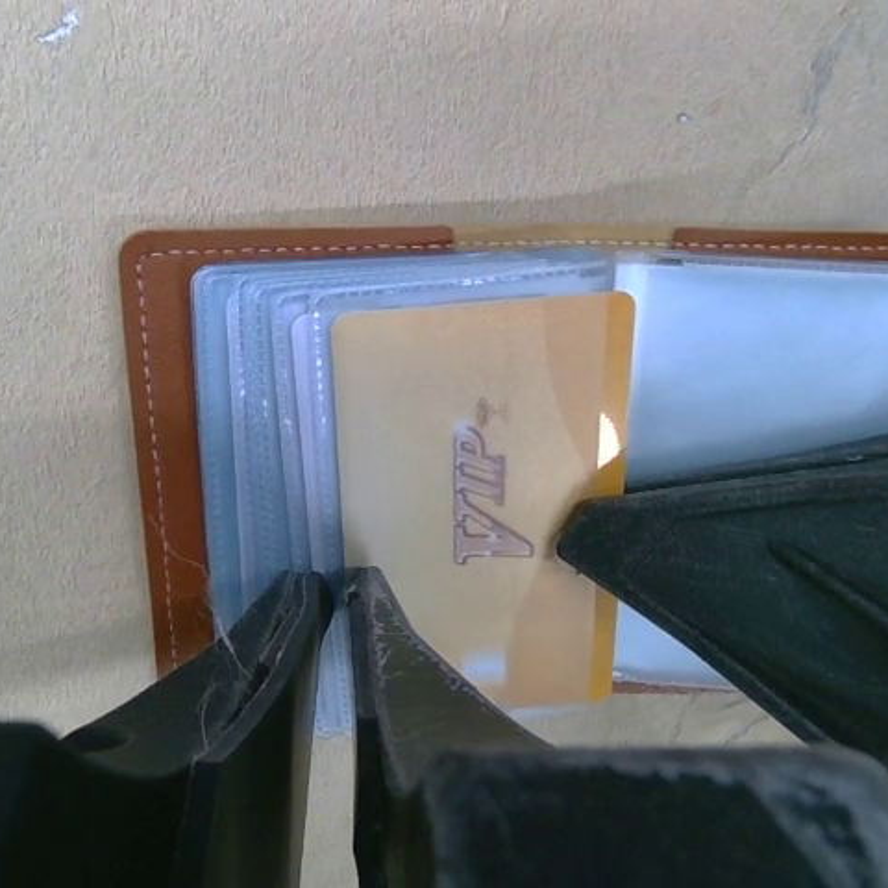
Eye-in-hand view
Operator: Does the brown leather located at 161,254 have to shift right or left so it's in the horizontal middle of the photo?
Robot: right
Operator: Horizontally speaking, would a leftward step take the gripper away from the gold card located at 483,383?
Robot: yes
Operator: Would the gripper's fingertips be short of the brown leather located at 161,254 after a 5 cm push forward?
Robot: no
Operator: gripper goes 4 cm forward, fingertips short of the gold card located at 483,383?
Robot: no
